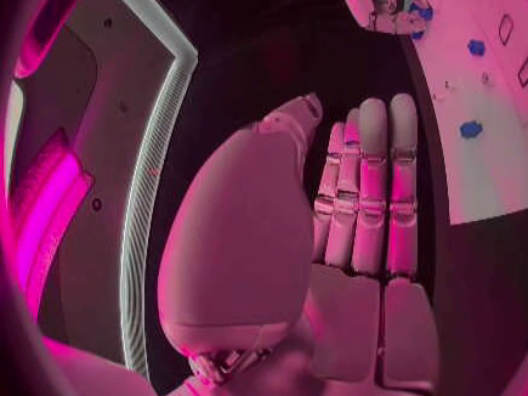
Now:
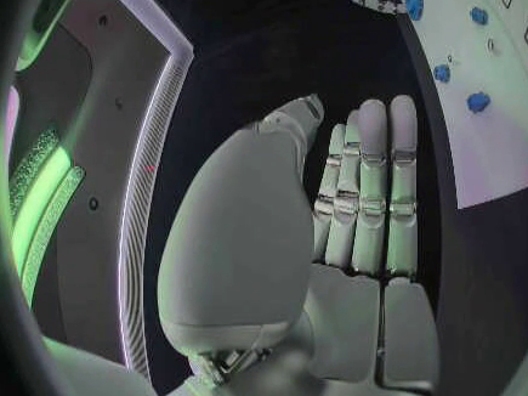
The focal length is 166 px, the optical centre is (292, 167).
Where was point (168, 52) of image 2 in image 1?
[172, 56]
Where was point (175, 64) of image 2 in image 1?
[179, 68]
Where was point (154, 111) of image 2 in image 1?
[158, 114]
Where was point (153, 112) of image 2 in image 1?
[157, 115]
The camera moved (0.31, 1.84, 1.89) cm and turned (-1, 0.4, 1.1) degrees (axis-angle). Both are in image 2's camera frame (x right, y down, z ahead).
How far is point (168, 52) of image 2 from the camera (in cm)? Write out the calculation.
In image 1: (172, 56)
Lens distortion: too large to triangulate
Estimated depth ≈ 123.1 cm
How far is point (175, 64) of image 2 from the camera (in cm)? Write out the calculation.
In image 1: (179, 68)
Lens distortion: too large to triangulate
Estimated depth ≈ 127.9 cm
